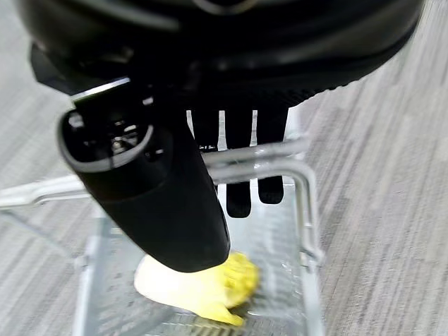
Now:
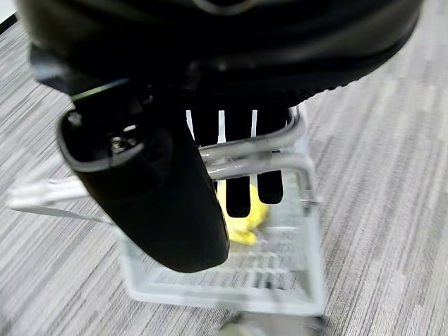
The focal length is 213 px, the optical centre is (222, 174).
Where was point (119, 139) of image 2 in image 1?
on the gripper
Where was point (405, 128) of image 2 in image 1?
[321, 134]
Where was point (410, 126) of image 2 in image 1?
[326, 131]
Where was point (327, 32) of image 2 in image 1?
on the gripper
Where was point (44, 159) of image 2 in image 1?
out of view
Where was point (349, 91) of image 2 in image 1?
hidden
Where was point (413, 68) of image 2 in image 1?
hidden
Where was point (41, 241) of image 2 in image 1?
out of view
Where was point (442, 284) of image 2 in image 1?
[331, 303]
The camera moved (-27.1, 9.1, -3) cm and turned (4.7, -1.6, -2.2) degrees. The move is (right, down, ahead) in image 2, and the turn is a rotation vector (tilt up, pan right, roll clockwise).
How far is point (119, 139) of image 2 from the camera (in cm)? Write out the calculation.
Match in image 1: it moves with the camera, so can't triangulate
Estimated depth ≈ 5.9 cm
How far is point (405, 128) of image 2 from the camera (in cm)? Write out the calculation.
Match in image 1: (321, 134)
Lens distortion: small
With the camera's turn undone = (321, 134) rotated by (-4.7, 1.6, 2.2) degrees = (328, 155)
Parallax in x = 328 - 405 = -77 px
Pixels from centre = 328 - 222 = 106 px
Depth = (focal length * move right - pixels from centre * move ahead) / parallax = (213 * (-27.1) - 106 * (-3)) / (-77) = (-5772.3 - (-318)) / (-77) = -5454.3 / (-77) = 70.8 cm
